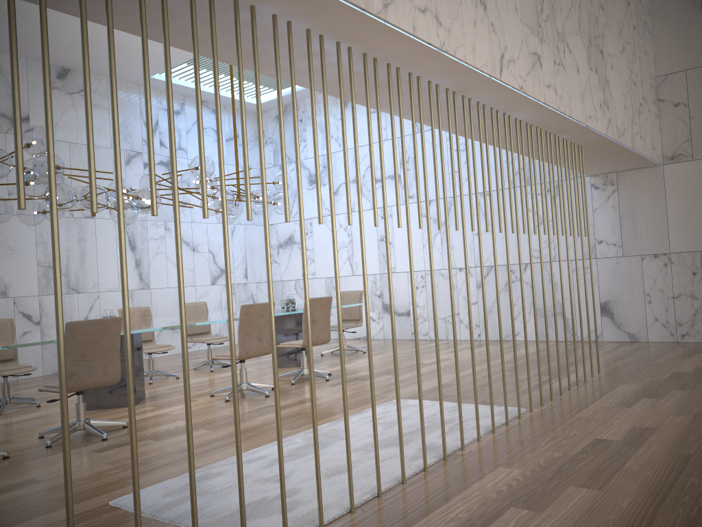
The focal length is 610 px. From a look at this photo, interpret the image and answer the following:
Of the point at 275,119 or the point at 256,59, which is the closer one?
the point at 256,59

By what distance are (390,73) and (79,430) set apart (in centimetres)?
389

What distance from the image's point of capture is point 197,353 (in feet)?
36.9

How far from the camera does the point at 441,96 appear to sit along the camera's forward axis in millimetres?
4549

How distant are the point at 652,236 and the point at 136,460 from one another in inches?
328

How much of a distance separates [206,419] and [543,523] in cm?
350

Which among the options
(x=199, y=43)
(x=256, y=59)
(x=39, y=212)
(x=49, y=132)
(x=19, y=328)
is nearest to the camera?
(x=49, y=132)

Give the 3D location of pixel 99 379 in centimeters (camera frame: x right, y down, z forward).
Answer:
(-210, 97, 508)

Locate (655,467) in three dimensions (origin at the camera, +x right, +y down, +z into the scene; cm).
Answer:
(173, 116, 345)

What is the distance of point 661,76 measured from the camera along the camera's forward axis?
28.1 feet

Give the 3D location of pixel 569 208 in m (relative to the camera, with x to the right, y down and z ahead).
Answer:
(2.18, -0.54, 6.08)

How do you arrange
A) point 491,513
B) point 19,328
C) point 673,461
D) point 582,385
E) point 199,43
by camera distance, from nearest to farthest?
point 491,513 → point 199,43 → point 673,461 → point 582,385 → point 19,328

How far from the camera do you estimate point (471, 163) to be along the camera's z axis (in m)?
10.4

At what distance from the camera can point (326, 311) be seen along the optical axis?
292 inches

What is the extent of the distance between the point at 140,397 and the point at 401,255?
589cm

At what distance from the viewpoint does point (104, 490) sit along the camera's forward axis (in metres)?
3.69

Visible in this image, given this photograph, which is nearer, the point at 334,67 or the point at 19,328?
the point at 334,67

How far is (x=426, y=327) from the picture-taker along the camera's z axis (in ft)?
36.1

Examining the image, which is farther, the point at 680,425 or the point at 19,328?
the point at 19,328

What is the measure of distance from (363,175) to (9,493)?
29.3 feet

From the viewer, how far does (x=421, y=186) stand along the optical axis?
11.0 m

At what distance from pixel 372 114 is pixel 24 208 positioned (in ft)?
33.5

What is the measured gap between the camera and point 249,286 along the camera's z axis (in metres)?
13.0
